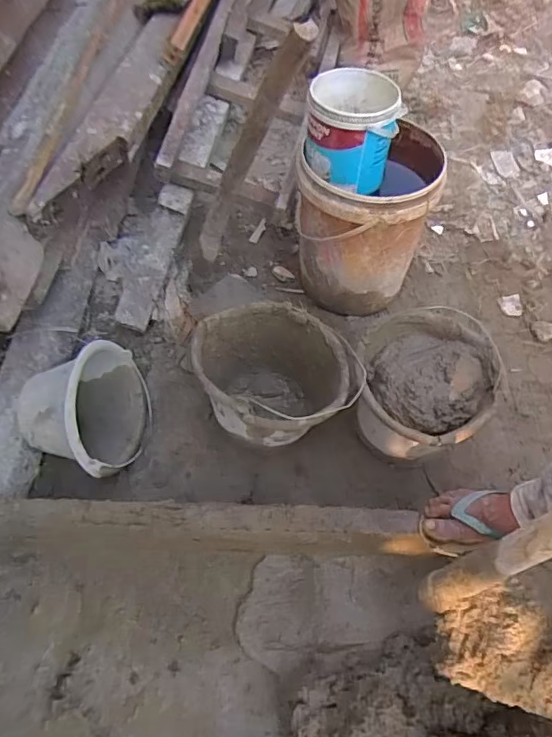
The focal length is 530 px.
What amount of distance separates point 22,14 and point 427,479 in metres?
1.42

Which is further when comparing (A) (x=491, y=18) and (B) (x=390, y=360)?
(A) (x=491, y=18)

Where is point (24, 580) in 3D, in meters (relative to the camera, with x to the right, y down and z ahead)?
(-0.489, 0.411, 1.027)

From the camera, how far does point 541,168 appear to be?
1.62 meters

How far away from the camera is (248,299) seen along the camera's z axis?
1371 millimetres

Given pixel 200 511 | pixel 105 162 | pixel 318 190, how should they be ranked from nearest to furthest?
pixel 200 511, pixel 318 190, pixel 105 162

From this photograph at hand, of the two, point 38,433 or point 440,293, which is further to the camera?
point 440,293

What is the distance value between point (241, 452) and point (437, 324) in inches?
19.34

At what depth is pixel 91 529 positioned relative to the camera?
0.94 metres

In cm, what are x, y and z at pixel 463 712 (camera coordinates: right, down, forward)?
(28.8, 52.7, 81.2)

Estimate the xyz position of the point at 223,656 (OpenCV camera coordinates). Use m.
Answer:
(-0.093, 0.510, 0.938)

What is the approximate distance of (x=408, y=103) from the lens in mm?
1777

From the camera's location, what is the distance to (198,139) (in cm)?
145.6

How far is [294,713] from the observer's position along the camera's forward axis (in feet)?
2.72

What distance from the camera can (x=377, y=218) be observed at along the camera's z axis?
3.441 ft

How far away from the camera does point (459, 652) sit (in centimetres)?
66.9

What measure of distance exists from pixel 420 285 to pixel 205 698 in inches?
41.39

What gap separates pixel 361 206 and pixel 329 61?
798mm

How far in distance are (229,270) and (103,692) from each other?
3.161 feet

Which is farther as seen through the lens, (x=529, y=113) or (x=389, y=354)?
(x=529, y=113)

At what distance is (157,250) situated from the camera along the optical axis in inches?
52.06

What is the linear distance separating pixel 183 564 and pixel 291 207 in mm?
836

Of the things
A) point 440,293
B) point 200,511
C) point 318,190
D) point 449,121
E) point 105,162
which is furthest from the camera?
point 449,121
